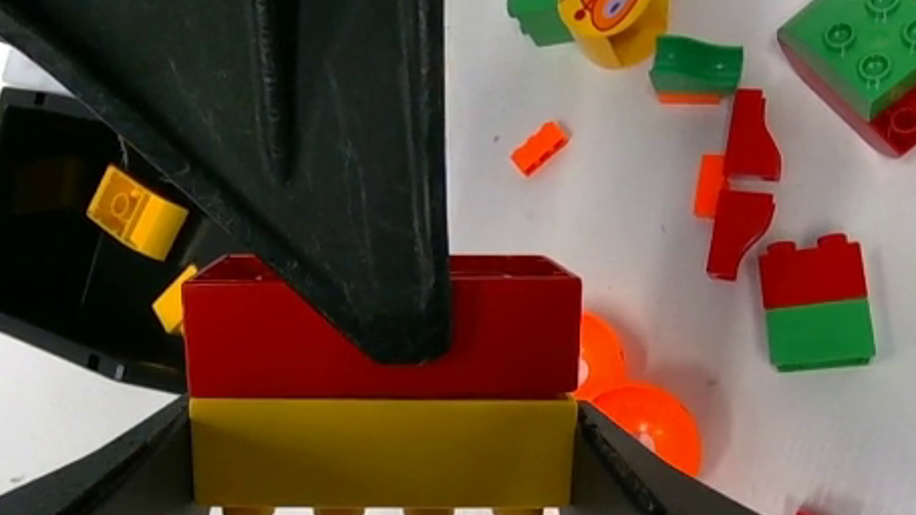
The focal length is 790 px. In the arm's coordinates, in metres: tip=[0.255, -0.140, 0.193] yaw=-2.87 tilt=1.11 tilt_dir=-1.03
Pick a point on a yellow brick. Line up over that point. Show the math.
Yellow brick: pixel (379, 449)
Where the gripper would land: (388, 414)
Error right in the image ≈ 0.010 m
Error up in the image ≈ -0.007 m
Image right, in the arm's axes = (cos(yaw), sin(yaw)) = (cos(-2.87), sin(-2.87)) = (-0.963, -0.268)
Image up, in the arm's axes = (-sin(yaw), cos(yaw)) = (0.268, -0.963)
Move = error right * image right + error up * image up = 0.010 * (-0.963, -0.268) + (-0.007) * (0.268, -0.963) = (-0.012, 0.004) m
Goal = tip + move = (0.255, -0.140) + (-0.012, 0.004) = (0.243, -0.136) m
Length of the move = sqrt((-0.012)^2 + 0.004^2) = 0.013 m
Lined up to begin with (within 0.02 m)? 0.013 < 0.02, so yes
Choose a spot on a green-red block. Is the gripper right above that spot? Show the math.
Green-red block: pixel (880, 55)
Where the gripper would land: (388, 414)
Error right in the image ≈ 0.094 m
Error up in the image ≈ 0.120 m
Image right, in the arm's axes = (cos(yaw), sin(yaw)) = (cos(-2.87), sin(-2.87)) = (-0.963, -0.268)
Image up, in the arm's axes = (-sin(yaw), cos(yaw)) = (0.268, -0.963)
Move = error right * image right + error up * image up = 0.094 * (-0.963, -0.268) + 0.120 * (0.268, -0.963) = (-0.058, -0.141) m
Goal = tip + move = (0.255, -0.140) + (-0.058, -0.141) = (0.197, -0.281) m
Length of the move = sqrt((-0.058)^2 + (-0.141)^2) = 0.152 m
Lined up (within 0.02 m)? 0.152 >= 0.02, so no
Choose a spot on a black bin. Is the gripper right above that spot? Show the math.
Black bin: pixel (31, 246)
Where the gripper would land: (388, 414)
Error right in the image ≈ -0.312 m
Error up in the image ≈ 0.099 m
Image right, in the arm's axes = (cos(yaw), sin(yaw)) = (cos(-2.87), sin(-2.87)) = (-0.963, -0.268)
Image up, in the arm's axes = (-sin(yaw), cos(yaw)) = (0.268, -0.963)
Move = error right * image right + error up * image up = -0.312 * (-0.963, -0.268) + 0.099 * (0.268, -0.963) = (0.327, -0.012) m
Goal = tip + move = (0.255, -0.140) + (0.327, -0.012) = (0.582, -0.152) m
Length of the move = sqrt(0.327^2 + (-0.012)^2) = 0.327 m
Lined up (within 0.02 m)? 0.327 >= 0.02, so no
